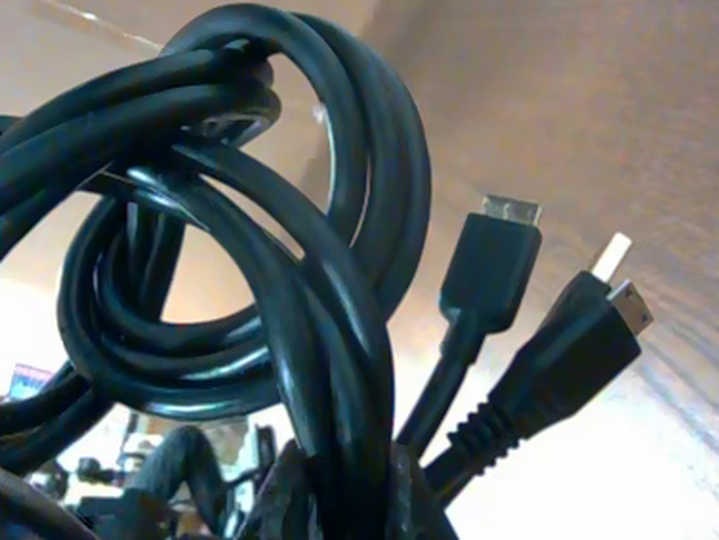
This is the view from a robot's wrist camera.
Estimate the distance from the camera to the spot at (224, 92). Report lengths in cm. 10.9
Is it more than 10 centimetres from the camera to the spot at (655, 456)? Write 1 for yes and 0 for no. 1
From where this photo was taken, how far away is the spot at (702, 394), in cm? 21.4
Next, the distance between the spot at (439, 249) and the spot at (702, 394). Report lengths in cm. 24.8
